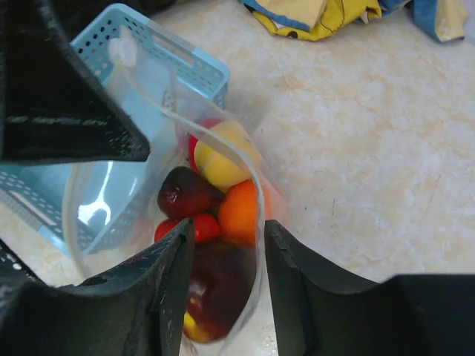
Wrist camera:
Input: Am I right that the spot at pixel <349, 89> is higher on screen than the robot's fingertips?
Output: Yes.
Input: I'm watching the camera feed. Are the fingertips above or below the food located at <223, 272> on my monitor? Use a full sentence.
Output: In the picture, the fingertips are above the food located at <223, 272>.
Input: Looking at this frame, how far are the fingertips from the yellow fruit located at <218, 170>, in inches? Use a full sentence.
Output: The yellow fruit located at <218, 170> lies roughly 5.0 inches from the fingertips.
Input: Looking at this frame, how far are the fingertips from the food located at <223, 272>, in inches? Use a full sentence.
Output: The food located at <223, 272> lies roughly 3.1 inches from the fingertips.
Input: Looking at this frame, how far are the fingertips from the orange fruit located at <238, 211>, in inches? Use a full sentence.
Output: The orange fruit located at <238, 211> lies roughly 4.7 inches from the fingertips.
